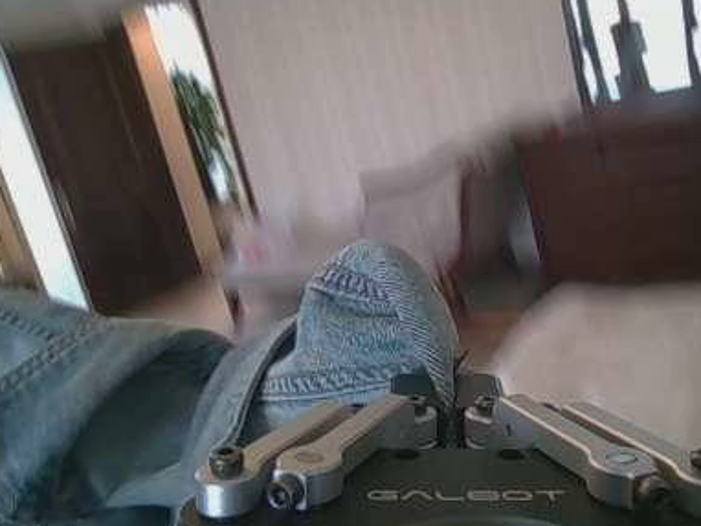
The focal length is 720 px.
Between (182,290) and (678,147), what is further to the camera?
(182,290)

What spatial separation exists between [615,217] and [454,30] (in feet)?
4.477

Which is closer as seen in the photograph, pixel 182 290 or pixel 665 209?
pixel 665 209

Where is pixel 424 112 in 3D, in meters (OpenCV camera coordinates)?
(0.424, -0.860, 4.031)

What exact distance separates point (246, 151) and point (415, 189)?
130.3cm

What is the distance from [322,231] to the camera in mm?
4500

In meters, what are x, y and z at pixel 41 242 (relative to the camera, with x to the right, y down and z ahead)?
(-2.015, -0.141, 4.849)

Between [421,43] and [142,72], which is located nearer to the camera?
[421,43]

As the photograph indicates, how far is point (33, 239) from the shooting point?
191.61 inches

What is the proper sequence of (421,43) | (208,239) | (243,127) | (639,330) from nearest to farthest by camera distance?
1. (639,330)
2. (421,43)
3. (243,127)
4. (208,239)

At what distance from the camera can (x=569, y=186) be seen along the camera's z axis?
127.57 inches

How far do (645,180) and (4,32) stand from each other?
3.892 meters

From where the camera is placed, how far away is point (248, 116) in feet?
15.368

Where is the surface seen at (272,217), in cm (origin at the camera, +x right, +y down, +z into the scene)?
(-47.0, -28.6, 442.7)

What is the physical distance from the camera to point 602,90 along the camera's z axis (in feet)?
11.281

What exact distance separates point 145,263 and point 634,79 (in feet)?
11.369

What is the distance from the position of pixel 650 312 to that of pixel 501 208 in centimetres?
196.0

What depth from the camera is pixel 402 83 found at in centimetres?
403.5

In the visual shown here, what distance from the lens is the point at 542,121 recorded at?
3.313m

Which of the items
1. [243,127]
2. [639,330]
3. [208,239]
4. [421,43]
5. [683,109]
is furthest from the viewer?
[208,239]

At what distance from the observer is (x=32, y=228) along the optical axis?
4833mm

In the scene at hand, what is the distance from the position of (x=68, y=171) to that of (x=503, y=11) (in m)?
2.952

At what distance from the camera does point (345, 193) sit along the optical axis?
4498 millimetres
